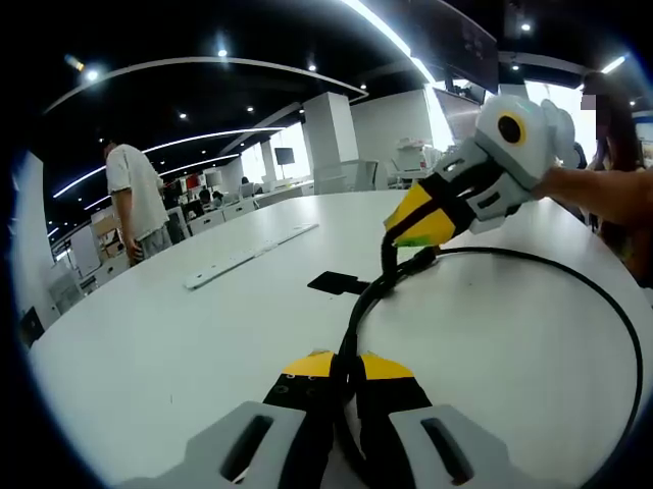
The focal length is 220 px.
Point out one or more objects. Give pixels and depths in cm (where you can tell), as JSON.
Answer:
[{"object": "long white strip", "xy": [250, 255], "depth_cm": 34.6}, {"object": "black charging cable", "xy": [359, 311]}, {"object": "person", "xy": [133, 204]}, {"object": "white table", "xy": [204, 336], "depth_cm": 15.8}]

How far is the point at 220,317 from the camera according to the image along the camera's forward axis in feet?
0.611

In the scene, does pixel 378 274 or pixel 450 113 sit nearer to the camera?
pixel 378 274

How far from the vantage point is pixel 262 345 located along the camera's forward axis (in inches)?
5.71

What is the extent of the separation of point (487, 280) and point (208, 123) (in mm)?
5189

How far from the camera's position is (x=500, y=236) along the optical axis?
24.8 cm

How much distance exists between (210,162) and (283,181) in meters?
4.389

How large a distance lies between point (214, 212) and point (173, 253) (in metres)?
1.626

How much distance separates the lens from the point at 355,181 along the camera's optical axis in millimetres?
1749

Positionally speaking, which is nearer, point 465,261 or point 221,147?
point 465,261

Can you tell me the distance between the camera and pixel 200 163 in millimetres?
5116

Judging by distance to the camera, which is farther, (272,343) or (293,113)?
(293,113)

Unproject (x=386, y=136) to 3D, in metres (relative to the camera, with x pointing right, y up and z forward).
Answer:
(0.894, 2.462, 4.081)

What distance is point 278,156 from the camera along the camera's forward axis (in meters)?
3.230

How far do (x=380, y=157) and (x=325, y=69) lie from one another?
88.21 inches

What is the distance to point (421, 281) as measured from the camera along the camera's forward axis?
193 millimetres

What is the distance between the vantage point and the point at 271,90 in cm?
293.1

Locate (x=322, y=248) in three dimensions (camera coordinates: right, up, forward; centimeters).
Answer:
(-3.2, 0.5, 32.4)
